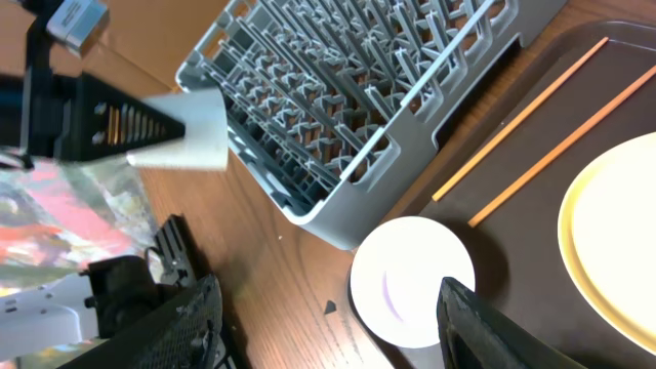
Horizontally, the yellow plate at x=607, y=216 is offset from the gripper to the right.
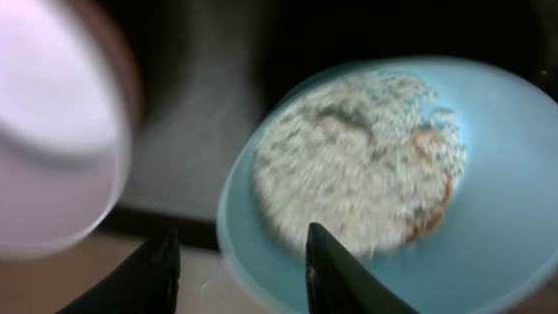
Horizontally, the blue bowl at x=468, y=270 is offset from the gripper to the right.
